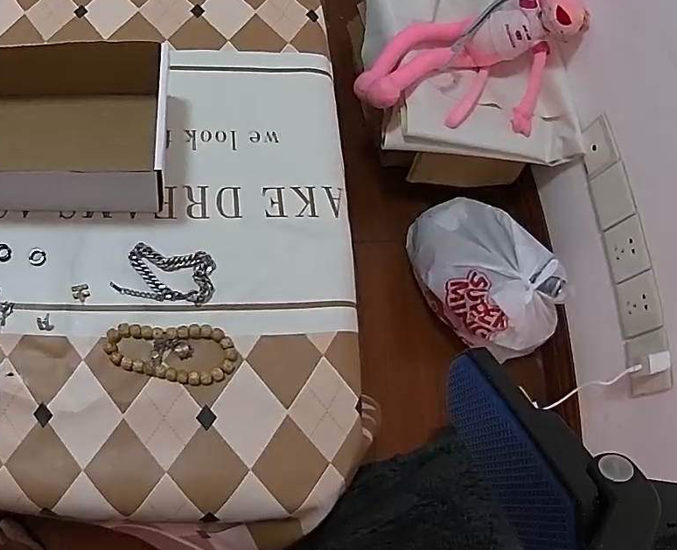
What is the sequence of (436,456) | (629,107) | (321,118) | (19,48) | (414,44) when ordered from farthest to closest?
1. (414,44)
2. (629,107)
3. (321,118)
4. (436,456)
5. (19,48)

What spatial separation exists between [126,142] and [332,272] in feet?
0.667

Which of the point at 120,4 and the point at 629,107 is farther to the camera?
the point at 629,107

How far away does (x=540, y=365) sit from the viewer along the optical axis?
970 millimetres

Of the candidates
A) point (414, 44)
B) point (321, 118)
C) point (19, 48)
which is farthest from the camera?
point (414, 44)

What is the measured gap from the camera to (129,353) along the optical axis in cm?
37.3

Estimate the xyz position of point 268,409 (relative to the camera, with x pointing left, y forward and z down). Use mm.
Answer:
(49, 392, 101)

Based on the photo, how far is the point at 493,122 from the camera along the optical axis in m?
0.860

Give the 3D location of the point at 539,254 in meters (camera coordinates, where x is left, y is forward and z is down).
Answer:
(-0.324, 0.826, -0.024)

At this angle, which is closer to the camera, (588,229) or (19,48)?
(19,48)

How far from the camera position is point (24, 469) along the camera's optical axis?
324 millimetres

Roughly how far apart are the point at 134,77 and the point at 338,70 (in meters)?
0.719

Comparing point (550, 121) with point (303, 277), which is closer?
point (303, 277)

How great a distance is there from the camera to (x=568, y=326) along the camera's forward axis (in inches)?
36.40

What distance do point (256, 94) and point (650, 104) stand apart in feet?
1.953

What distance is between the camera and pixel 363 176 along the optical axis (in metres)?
0.995

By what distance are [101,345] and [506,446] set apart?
341 millimetres

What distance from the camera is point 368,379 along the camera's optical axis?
0.890 meters

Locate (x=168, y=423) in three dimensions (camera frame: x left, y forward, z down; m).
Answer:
(0.118, 0.367, 0.110)

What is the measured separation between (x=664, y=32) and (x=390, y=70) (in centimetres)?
44.9

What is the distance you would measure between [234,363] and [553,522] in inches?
13.26

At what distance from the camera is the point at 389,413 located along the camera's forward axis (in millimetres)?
884

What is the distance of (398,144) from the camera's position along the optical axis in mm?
811
